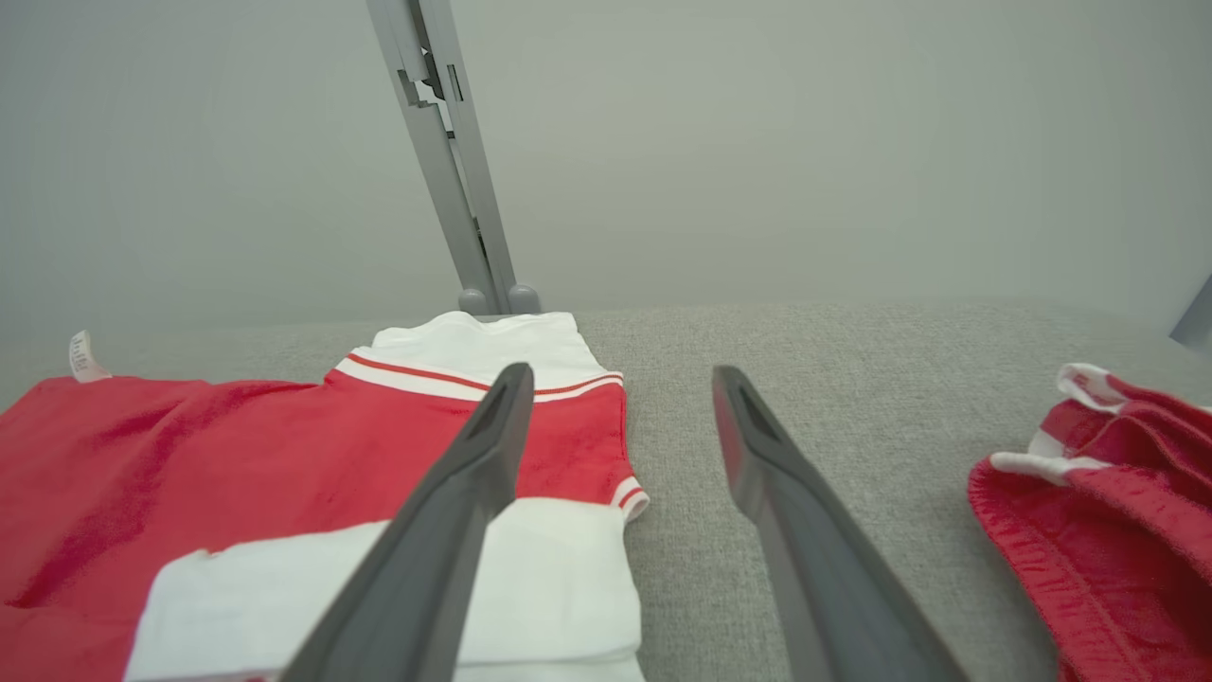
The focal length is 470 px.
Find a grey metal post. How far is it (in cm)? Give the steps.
Pixel: (445, 142)
Edges: (420, 166), (482, 147)
Apparent size = √((482 - 420)² + (166 - 147)²) = 65 px
Actual size ≈ 7.8 cm
Depth = focal length · actual size / apparent size = 470 · 7.8 / 65 = 56.4 cm
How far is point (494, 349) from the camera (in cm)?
28.7
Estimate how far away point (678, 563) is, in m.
0.164
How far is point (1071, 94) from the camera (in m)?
0.448
